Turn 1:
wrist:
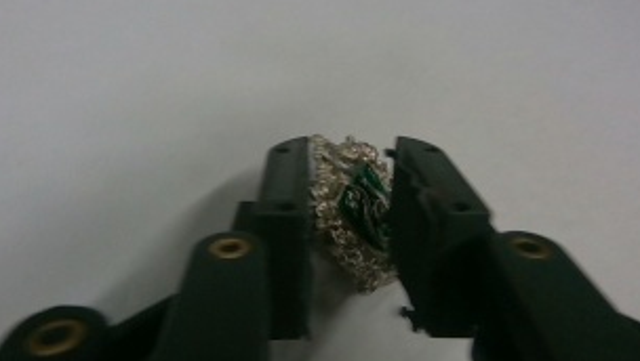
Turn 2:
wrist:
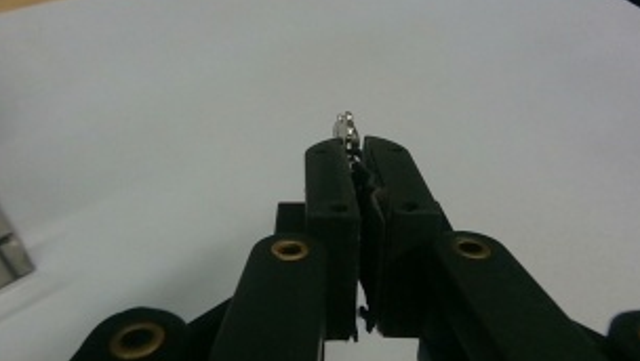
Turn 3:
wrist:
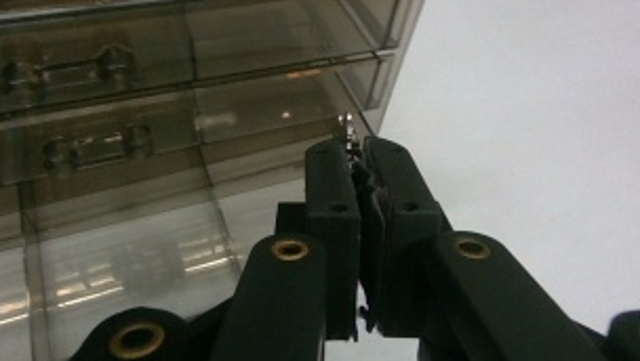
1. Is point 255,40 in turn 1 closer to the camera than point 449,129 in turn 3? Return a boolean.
True
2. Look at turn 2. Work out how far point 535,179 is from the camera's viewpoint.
Roughly 0.269 m
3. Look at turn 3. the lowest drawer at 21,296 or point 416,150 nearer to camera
The lowest drawer at 21,296
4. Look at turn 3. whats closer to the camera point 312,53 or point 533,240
Point 312,53
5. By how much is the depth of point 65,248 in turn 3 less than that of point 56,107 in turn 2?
0.051 m
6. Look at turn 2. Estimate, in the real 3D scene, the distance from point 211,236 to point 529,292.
Roughly 0.163 m
